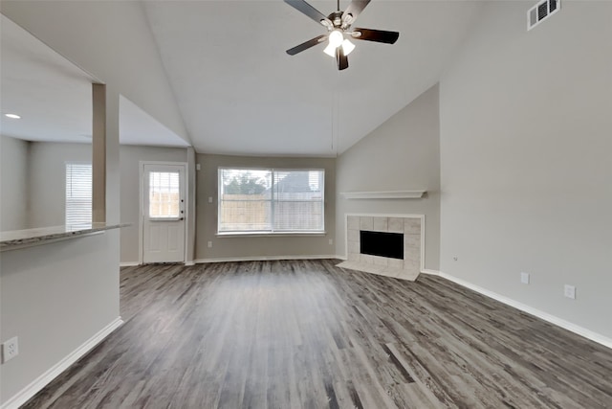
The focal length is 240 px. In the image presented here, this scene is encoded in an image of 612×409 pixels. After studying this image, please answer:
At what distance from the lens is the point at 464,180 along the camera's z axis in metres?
3.58

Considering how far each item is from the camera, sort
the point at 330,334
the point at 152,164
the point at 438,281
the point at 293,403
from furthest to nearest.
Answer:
1. the point at 152,164
2. the point at 438,281
3. the point at 330,334
4. the point at 293,403

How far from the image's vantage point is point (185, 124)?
13.4 feet

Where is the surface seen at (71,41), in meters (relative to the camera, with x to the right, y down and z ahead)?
(-1.74, -1.20, 1.77)

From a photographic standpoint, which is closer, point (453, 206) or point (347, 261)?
point (453, 206)

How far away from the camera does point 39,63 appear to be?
6.04 feet

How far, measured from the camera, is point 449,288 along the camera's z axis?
11.2 feet

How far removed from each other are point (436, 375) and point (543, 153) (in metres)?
2.56

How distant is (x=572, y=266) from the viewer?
236 cm

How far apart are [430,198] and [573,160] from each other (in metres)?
1.85

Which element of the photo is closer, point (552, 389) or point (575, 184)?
point (552, 389)

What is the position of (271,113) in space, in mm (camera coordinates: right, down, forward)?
(-582, -1515, 3988)

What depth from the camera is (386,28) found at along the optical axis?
9.84ft

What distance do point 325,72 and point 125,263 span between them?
4954 mm

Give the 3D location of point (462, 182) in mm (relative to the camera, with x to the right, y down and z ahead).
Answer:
(2360, -332, 3609)

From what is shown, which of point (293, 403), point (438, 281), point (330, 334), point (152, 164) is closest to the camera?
point (293, 403)

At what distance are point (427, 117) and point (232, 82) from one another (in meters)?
3.21

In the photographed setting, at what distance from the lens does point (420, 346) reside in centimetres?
206

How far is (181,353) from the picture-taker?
6.49 ft

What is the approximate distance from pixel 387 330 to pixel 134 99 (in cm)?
354

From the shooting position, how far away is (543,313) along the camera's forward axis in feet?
8.43

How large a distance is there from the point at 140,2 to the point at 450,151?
4.45 m

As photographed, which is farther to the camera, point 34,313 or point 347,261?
point 347,261
